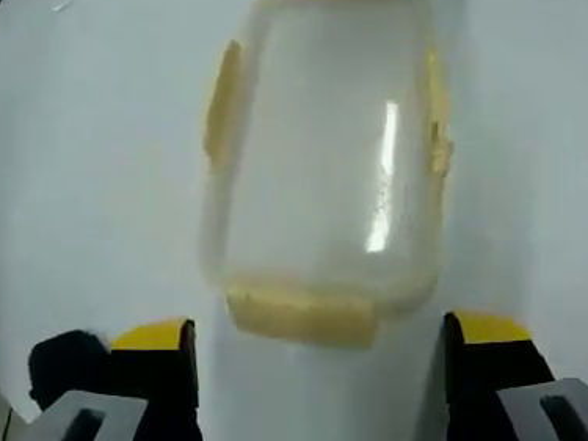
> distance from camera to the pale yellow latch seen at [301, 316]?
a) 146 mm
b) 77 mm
a
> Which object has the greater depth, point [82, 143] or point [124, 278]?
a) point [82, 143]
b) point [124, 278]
a
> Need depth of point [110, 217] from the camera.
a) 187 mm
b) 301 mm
a
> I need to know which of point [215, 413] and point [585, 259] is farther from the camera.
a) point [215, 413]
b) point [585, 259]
a
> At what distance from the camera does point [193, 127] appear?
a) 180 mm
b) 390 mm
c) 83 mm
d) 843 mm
a
